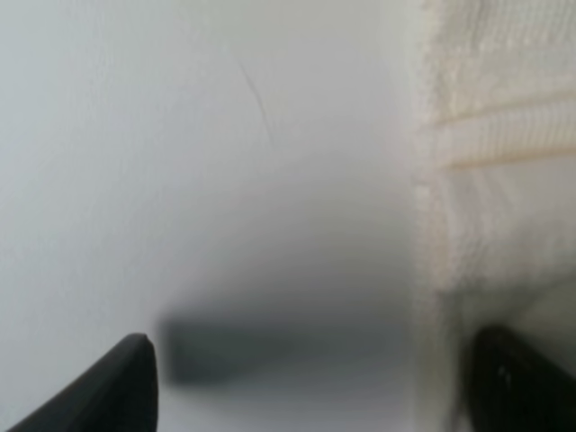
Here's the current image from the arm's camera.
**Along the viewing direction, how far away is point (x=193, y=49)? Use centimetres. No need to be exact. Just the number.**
11

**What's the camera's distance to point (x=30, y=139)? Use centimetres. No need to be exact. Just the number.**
12

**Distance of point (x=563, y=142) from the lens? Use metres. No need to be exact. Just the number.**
0.11

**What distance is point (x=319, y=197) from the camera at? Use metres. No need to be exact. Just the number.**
0.12

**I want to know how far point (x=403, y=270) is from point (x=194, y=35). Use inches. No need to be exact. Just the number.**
3

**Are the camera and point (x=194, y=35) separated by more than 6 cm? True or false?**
true

